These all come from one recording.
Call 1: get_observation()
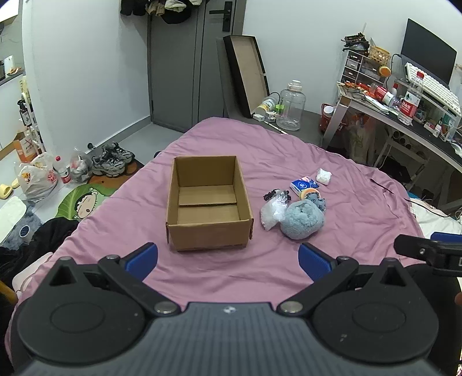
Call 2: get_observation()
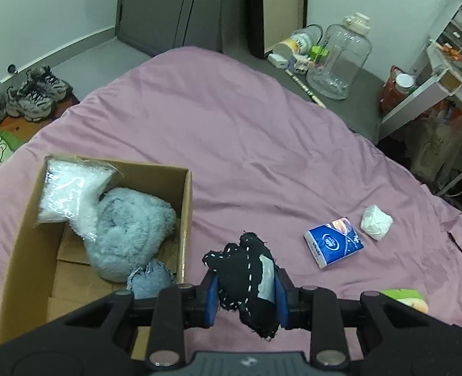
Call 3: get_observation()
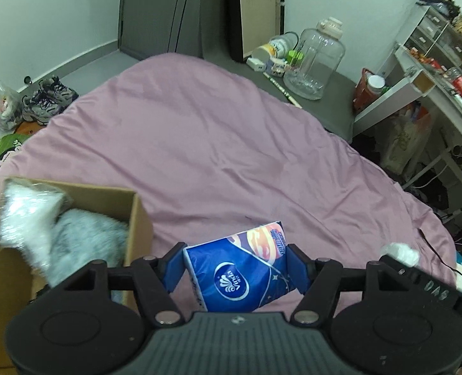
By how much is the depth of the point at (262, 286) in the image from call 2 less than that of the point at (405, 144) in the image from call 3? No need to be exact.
51 centimetres
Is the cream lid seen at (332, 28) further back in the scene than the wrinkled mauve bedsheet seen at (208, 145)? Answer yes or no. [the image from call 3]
yes
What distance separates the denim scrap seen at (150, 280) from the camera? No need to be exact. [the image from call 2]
about 24 centimetres
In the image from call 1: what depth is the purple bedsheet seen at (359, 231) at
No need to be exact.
about 49 centimetres
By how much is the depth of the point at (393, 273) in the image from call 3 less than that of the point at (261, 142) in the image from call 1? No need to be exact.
67 centimetres
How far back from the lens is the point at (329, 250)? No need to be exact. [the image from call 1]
about 43 centimetres
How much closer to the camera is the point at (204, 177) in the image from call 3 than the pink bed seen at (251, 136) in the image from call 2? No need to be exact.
12 centimetres
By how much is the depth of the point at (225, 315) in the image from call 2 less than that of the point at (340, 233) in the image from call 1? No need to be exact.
19 centimetres
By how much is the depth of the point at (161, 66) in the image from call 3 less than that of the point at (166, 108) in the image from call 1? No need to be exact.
121 centimetres
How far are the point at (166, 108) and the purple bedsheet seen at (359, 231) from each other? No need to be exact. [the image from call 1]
about 165 centimetres
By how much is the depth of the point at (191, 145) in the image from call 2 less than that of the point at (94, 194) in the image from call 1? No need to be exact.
69 centimetres
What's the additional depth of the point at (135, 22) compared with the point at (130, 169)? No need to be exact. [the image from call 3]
about 77 centimetres
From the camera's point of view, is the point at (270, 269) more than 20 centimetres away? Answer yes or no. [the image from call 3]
no
